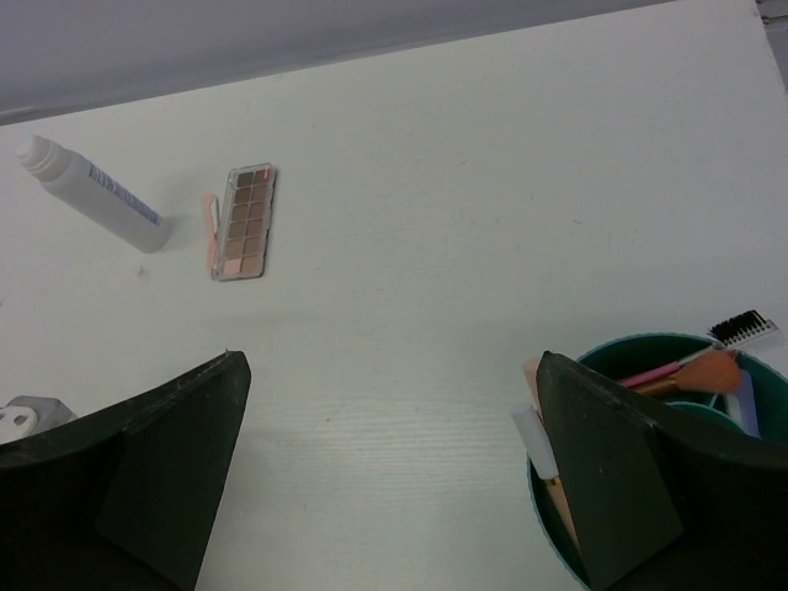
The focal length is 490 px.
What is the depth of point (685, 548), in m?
0.073
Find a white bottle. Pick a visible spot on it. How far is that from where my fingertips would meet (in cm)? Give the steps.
Where the fingertips would meet: pixel (390, 361), depth ≈ 14.9 cm
White bottle: pixel (64, 171), depth ≈ 41.0 cm
Forward = object depth - fingertip depth = 41.0 - 14.9 = 26.1 cm
Right of the fingertips ≈ -27.8 cm
Down from the fingertips ≈ -12.5 cm
Straight-line distance = sqrt(forward^2 + right^2 + down^2) = sqrt(26.1^2 + (-27.8)^2 + (-12.5)^2) = 40.1 cm
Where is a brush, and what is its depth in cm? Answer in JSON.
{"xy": [712, 372], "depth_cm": 24.6}
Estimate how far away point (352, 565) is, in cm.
35.0
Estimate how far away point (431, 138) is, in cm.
48.2
